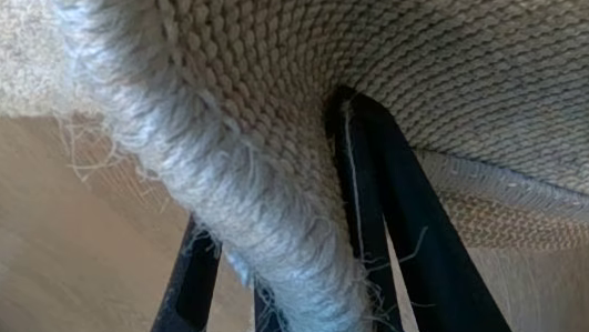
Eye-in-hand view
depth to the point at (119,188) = 529 mm.
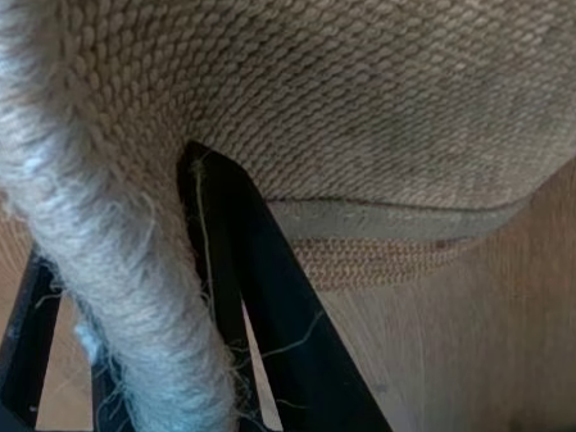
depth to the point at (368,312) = 530 mm.
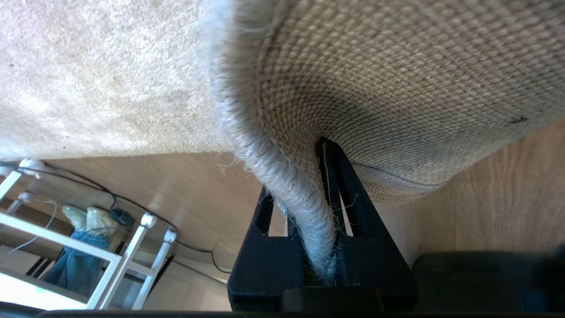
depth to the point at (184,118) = 373 mm.
